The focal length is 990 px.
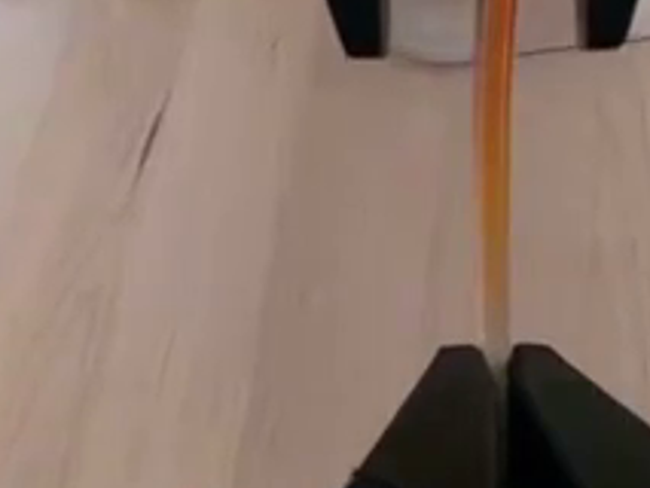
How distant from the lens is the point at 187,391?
0.941 feet

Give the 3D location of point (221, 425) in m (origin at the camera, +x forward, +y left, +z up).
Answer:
(0.279, 0.028, -0.051)

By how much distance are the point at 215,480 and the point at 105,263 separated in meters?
0.08

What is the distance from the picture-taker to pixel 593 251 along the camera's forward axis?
0.902 feet

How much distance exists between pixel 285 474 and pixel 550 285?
0.09 meters

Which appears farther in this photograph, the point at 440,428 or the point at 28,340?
the point at 28,340

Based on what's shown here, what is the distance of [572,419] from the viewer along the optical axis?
8.4cm

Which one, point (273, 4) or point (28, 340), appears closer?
point (28, 340)

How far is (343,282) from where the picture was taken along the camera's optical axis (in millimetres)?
290

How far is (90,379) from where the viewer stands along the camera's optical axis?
0.973ft

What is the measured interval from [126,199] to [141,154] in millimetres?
18

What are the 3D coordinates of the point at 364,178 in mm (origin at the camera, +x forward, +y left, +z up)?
(305, -13, 20)

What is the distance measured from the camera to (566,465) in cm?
7.6

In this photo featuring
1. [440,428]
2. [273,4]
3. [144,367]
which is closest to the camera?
[440,428]

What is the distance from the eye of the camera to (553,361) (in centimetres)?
9.9

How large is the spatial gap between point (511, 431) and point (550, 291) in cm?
19.2

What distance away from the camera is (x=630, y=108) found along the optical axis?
0.961 ft

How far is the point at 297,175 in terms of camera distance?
31.2 centimetres

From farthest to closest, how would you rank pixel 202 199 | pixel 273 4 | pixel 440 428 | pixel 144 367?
1. pixel 273 4
2. pixel 202 199
3. pixel 144 367
4. pixel 440 428

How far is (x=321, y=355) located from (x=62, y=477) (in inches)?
3.18

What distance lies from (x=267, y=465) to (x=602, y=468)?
20.4 cm

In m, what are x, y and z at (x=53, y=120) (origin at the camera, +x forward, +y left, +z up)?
(0.349, 0.093, 0.043)

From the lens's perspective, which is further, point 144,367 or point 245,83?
point 245,83
